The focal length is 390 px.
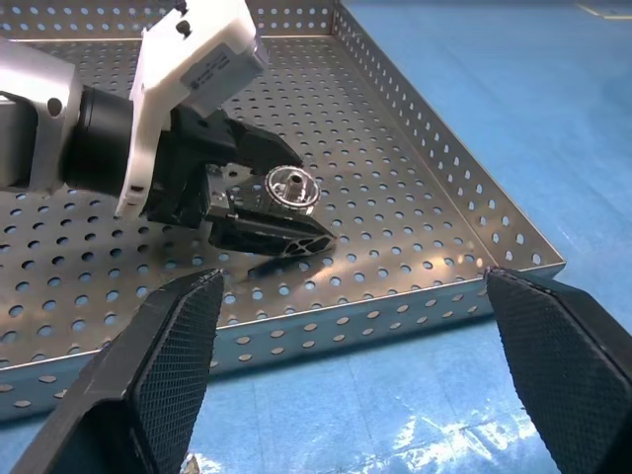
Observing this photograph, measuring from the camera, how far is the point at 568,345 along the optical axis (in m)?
0.07

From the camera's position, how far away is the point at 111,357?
64 millimetres

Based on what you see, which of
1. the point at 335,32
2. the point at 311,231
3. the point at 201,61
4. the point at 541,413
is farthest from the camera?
the point at 335,32

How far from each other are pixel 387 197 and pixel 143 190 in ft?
0.55

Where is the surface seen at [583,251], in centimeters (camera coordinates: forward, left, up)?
(26.4, -18.4, -0.8)

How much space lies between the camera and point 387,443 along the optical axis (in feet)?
0.58

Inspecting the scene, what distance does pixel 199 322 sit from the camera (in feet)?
0.28

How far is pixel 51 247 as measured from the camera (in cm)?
22.0

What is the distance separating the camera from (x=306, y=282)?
0.22m

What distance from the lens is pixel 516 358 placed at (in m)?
0.09

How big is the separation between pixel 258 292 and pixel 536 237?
0.535 feet

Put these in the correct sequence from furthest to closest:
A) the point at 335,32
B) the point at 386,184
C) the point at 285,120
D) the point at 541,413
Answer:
the point at 335,32, the point at 285,120, the point at 386,184, the point at 541,413

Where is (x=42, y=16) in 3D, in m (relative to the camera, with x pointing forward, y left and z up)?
(0.379, 0.267, 0.221)

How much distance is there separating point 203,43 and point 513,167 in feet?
0.92

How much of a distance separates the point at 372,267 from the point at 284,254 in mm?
53

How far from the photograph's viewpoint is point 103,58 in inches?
15.23

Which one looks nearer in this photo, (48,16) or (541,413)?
(541,413)

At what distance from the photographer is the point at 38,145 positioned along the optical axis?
151 millimetres

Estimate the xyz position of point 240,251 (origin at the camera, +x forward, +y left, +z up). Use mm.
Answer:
(212, 39, -7)

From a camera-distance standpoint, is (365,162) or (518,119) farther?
(518,119)

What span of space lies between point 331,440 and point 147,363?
0.448 ft

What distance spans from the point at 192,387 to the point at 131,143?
0.407 feet
